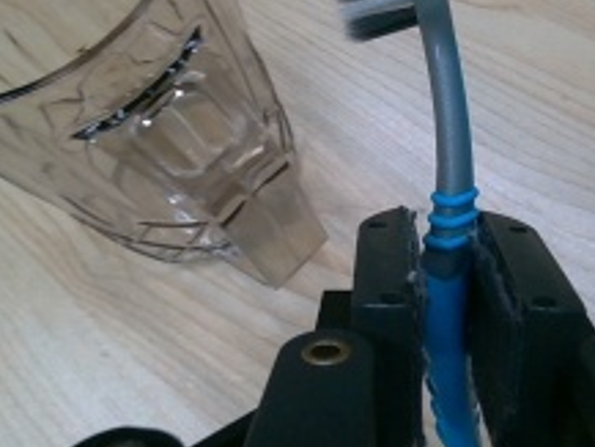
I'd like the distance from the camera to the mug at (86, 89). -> 11.9 cm
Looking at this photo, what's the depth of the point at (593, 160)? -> 18.5 cm
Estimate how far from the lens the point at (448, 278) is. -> 9.6 cm
